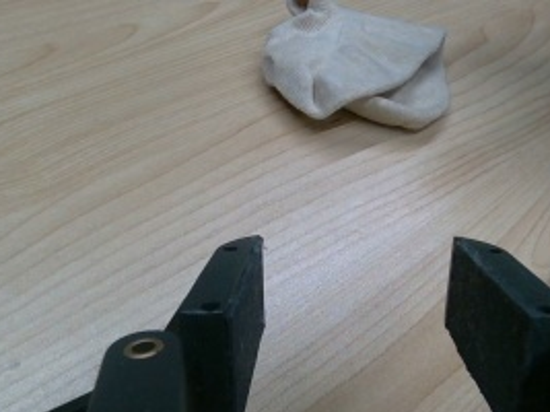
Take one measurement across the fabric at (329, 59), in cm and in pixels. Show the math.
Actual size ≈ 9.4 cm
Endpoints: (264, 53), (444, 72)
Size in the image = √((444 − 264)² + (72 − 53)²) = 181 px
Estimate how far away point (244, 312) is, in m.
0.08
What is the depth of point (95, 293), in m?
0.15
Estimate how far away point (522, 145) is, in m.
0.22
